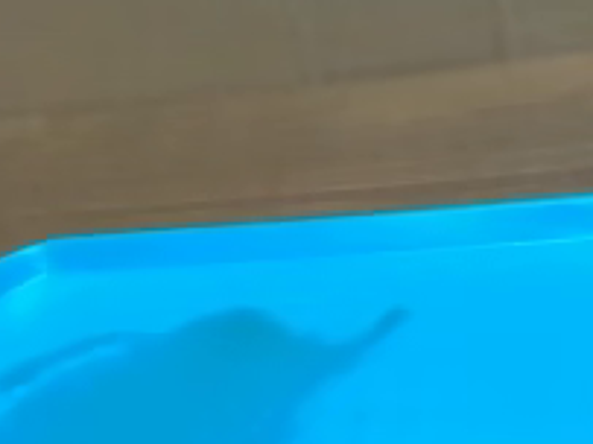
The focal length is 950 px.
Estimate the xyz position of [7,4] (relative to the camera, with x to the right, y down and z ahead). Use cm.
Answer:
(-22.9, -17.4, 76.1)

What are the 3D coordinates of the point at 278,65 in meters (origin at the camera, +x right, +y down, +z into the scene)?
(-0.012, -0.117, 0.703)

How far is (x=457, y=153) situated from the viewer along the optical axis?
53.8cm

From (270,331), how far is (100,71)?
0.394 metres

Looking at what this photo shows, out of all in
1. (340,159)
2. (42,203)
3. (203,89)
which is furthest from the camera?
(203,89)

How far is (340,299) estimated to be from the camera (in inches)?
17.45

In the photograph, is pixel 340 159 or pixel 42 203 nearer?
pixel 340 159

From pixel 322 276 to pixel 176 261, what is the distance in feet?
0.295

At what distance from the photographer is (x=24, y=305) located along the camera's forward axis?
0.525 meters

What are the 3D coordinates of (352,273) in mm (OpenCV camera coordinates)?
(27, 24, 456)

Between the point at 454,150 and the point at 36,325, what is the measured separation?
0.808ft

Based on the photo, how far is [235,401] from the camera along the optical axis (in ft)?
1.320

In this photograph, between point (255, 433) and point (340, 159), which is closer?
point (255, 433)

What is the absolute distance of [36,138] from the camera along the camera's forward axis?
0.750m

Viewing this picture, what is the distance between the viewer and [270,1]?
0.677m

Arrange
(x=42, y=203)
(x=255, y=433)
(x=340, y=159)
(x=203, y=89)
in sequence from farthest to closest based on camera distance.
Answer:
(x=203, y=89) > (x=42, y=203) > (x=340, y=159) > (x=255, y=433)

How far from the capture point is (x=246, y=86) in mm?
721

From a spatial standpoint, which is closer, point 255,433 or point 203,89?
point 255,433

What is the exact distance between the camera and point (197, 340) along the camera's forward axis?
17.70 inches

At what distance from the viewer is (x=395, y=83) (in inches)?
25.40

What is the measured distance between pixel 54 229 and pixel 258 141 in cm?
14.0

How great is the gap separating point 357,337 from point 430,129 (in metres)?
0.199

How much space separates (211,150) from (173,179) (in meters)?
0.039
